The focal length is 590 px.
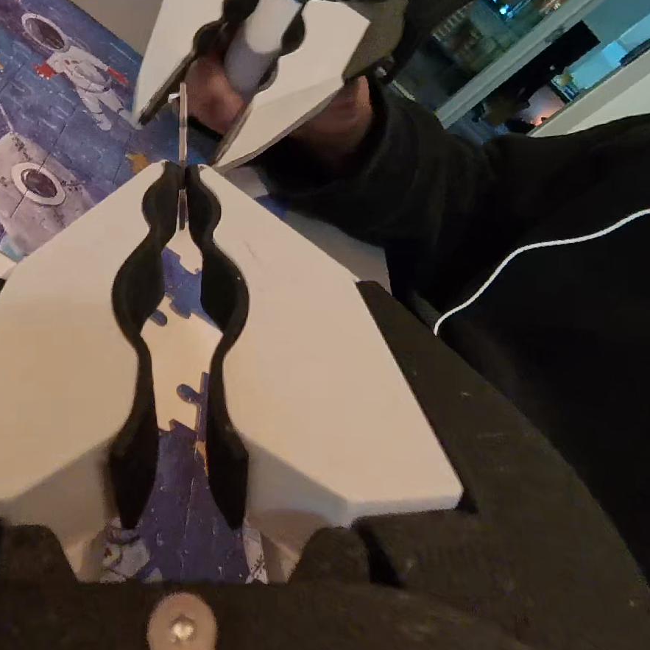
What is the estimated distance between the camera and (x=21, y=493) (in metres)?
0.063

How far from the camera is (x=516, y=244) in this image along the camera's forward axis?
439 millimetres

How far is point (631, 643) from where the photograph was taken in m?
0.066

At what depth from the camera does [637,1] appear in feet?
13.975

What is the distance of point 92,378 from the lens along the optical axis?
0.249 feet

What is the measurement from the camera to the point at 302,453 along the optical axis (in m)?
0.074

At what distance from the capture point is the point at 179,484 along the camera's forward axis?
0.198 meters

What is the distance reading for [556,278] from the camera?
14.83 inches

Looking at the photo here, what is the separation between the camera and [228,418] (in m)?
0.076
